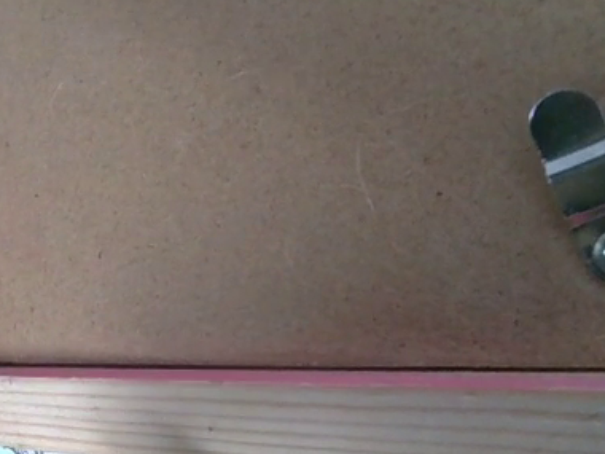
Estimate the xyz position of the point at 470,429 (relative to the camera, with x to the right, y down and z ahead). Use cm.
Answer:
(2.1, 2.6, 8.8)

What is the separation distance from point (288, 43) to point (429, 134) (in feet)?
0.081

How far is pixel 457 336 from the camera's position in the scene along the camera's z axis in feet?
0.306

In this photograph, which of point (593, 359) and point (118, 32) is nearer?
point (593, 359)

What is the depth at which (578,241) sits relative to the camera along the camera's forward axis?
3.41 inches

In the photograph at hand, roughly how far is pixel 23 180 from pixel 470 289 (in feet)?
0.274

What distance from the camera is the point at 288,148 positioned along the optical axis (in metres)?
0.102

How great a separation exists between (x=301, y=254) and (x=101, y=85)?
0.154 ft

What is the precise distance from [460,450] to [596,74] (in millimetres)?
48

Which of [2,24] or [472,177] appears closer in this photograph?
[472,177]

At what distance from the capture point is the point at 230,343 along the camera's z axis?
10.8cm

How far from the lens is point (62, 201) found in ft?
0.398

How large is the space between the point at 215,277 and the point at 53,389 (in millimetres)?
38

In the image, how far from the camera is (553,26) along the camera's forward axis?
0.287 ft

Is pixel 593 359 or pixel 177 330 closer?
pixel 593 359

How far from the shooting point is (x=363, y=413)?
0.306ft

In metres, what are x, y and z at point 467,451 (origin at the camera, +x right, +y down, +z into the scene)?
(0.021, 0.029, 0.088)

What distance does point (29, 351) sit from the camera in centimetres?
12.7

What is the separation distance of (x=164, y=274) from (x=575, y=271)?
0.061m

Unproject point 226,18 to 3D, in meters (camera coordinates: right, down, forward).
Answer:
(-0.012, -0.031, 0.106)

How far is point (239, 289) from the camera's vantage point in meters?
0.107
